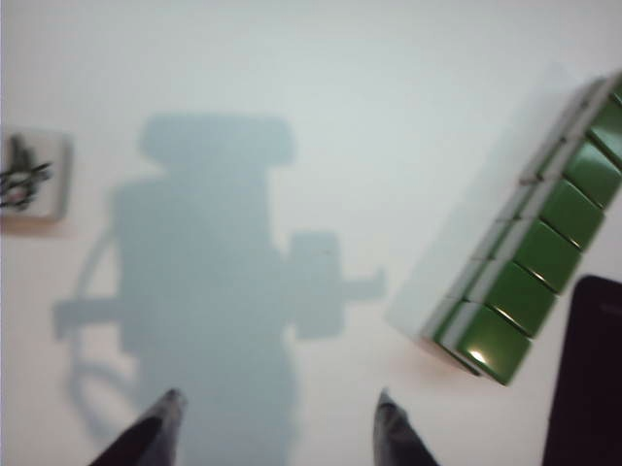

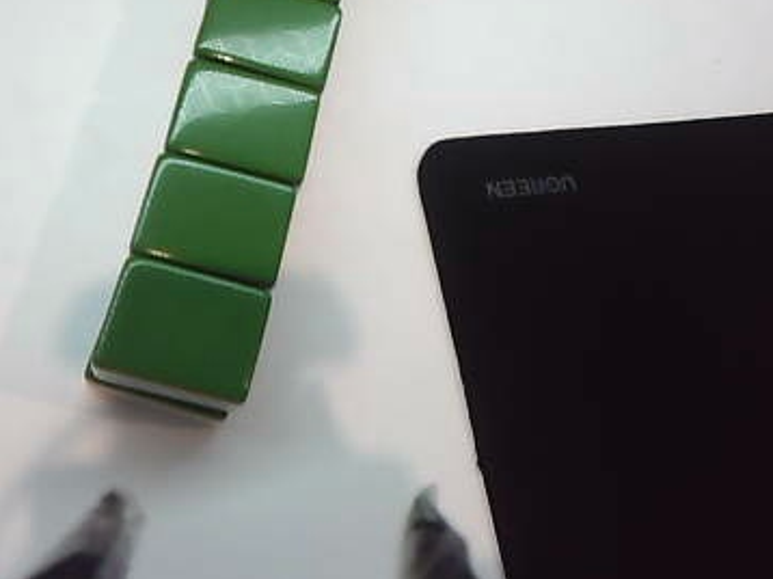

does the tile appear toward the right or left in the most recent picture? left
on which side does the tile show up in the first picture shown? right
